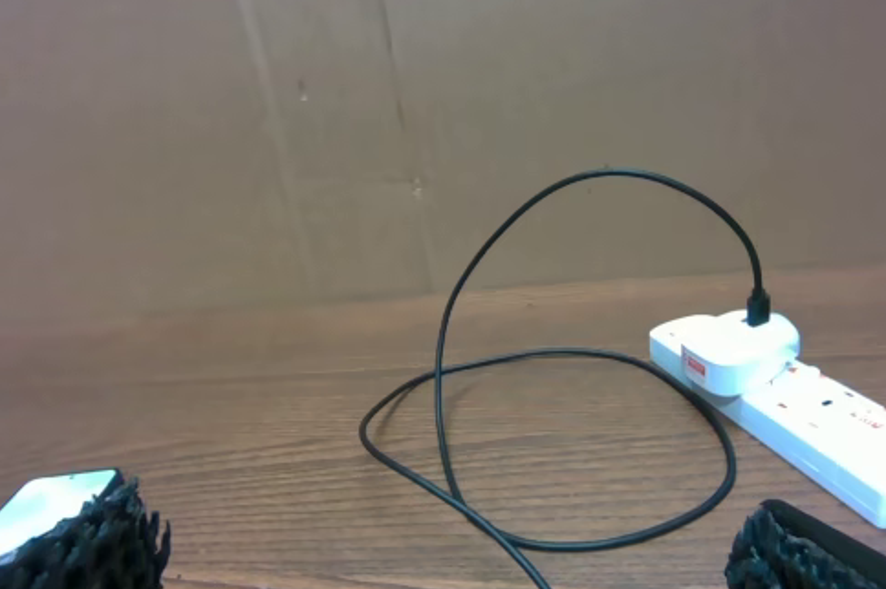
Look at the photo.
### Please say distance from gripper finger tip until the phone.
44.0cm

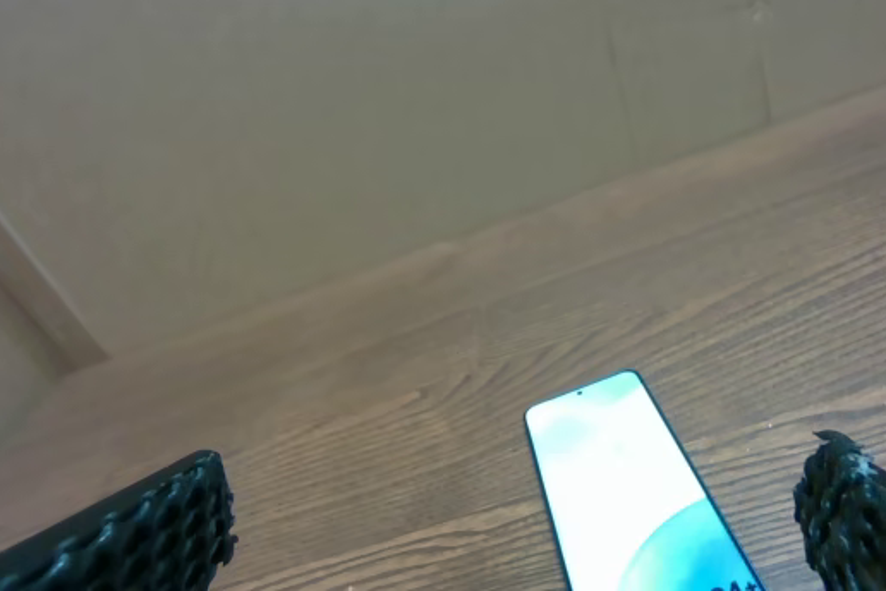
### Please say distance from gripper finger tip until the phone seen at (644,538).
18.4cm

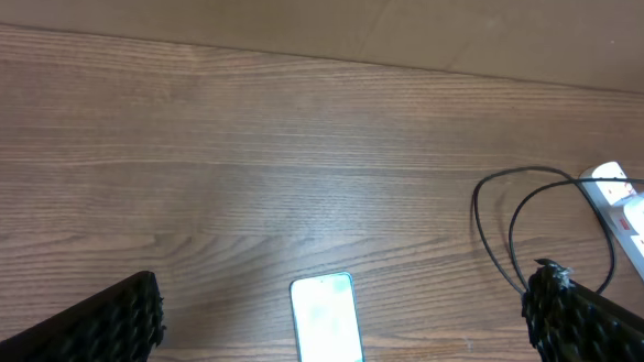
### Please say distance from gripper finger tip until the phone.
36.9cm

